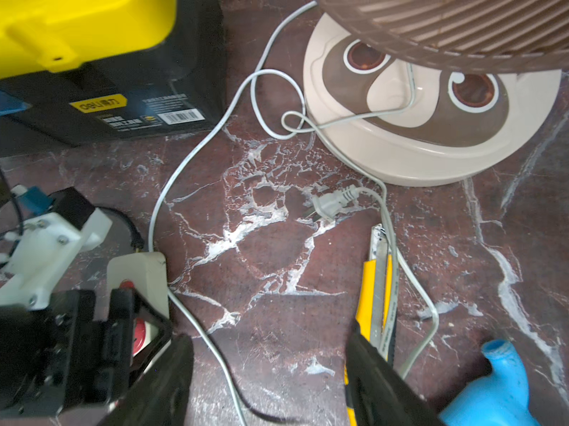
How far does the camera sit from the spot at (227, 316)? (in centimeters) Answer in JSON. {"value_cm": 23.6}
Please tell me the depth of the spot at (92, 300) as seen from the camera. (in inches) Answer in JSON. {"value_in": 6.1}
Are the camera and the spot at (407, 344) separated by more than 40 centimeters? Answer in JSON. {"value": false}
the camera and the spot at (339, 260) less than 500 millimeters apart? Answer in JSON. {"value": true}
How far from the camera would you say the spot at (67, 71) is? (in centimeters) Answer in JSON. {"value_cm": 15.4}
